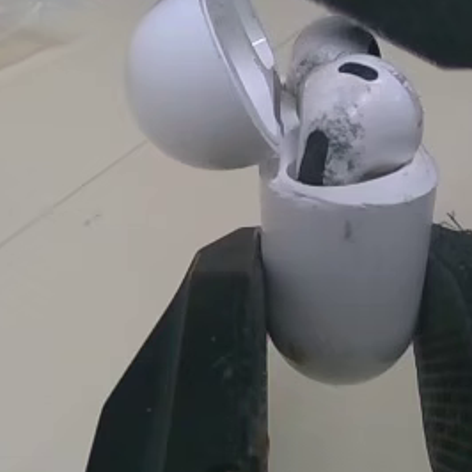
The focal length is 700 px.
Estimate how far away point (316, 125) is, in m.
0.075
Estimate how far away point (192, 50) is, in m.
0.072
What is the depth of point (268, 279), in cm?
8.2
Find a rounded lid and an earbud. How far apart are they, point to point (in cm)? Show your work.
Rounded lid: pixel (203, 84), depth ≈ 7.2 cm
Earbud: pixel (361, 110), depth ≈ 7.4 cm
Offset across the image ≈ 1.7 cm
Depth offset = 7.4 - 7.2 = 0.2 cm
Distance = sqrt(offset across the image^2 + depth offset^2) = sqrt(1.7^2 + 0.2^2) = 1.7 cm
